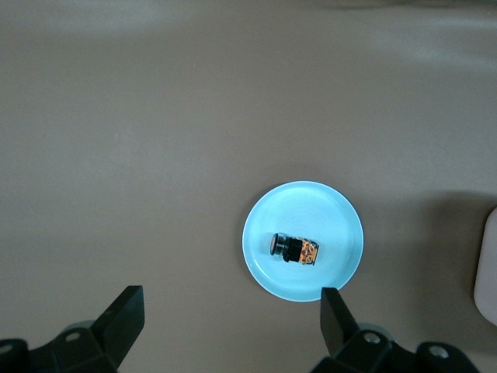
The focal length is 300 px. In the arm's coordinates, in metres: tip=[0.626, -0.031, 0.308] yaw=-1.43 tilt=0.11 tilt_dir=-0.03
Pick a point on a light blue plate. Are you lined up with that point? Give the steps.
Light blue plate: at (309, 210)
Going straight down, the gripper lands at: (241, 232)
Offset right in the image ≈ 0.108 m
Offset up in the image ≈ 0.034 m
Image right, in the arm's axes = (cos(yaw), sin(yaw)) = (cos(-1.43), sin(-1.43)) = (0.140, -0.990)
Image up, in the arm's axes = (-sin(yaw), cos(yaw)) = (0.990, 0.140)
Move = offset right × image right + offset up × image up = 0.108 × (0.140, -0.990) + 0.034 × (0.990, 0.140) = (0.049, -0.102) m
New position = tip + move = (0.626, -0.031) + (0.049, -0.102) = (0.675, -0.133) m
Length of the move = √(0.049² + (-0.102)²) = 0.113 m
Lined up (within 0.02 m)? 0.113 ≥ 0.02, so no
